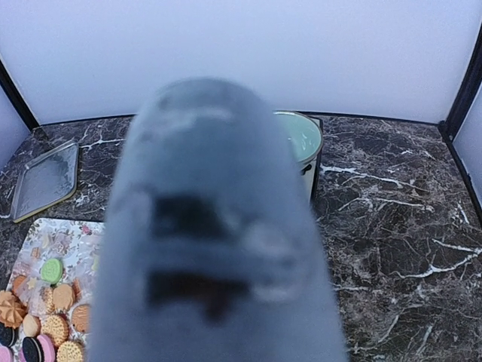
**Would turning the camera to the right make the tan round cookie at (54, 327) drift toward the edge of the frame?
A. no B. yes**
B

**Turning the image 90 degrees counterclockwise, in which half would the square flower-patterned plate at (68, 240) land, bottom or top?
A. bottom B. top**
A

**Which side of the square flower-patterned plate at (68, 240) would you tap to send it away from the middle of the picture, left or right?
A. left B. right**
B

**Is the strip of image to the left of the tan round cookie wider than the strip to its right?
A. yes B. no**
B

